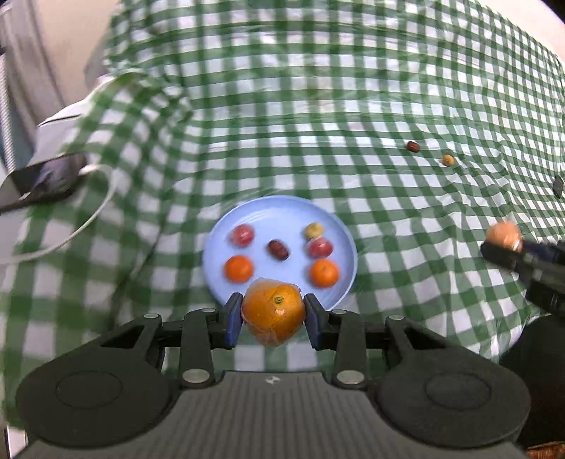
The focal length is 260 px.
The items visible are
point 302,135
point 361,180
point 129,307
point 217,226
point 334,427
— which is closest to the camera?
point 334,427

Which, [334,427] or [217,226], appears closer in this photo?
[334,427]

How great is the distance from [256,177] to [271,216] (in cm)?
9.7

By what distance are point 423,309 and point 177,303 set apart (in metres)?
0.321

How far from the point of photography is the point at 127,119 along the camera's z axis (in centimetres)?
35.2

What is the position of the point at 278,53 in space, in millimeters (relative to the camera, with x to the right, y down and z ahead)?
(10, -398, 475)

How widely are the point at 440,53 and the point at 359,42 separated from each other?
0.230 metres

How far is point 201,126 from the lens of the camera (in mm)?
535

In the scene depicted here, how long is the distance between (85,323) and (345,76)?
646mm

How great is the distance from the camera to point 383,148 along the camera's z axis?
51.1cm

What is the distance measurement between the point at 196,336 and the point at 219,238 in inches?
11.61

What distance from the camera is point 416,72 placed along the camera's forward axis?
48.7cm

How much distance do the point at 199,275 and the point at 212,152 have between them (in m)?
0.268

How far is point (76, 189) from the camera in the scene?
0.770 ft

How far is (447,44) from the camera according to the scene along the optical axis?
426mm

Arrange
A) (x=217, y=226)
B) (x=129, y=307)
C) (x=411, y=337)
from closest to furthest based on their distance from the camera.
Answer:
(x=411, y=337)
(x=129, y=307)
(x=217, y=226)

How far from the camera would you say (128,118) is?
0.354m

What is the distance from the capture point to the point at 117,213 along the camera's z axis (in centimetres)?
28.8

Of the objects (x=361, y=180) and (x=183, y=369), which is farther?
(x=361, y=180)

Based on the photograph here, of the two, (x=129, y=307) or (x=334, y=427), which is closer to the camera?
(x=334, y=427)

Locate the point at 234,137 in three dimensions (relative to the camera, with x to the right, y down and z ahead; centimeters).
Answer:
(-8.2, -20.7, 52.3)

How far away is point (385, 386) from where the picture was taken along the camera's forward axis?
2.08 inches

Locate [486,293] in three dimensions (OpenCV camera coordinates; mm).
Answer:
(338, 91, 311)
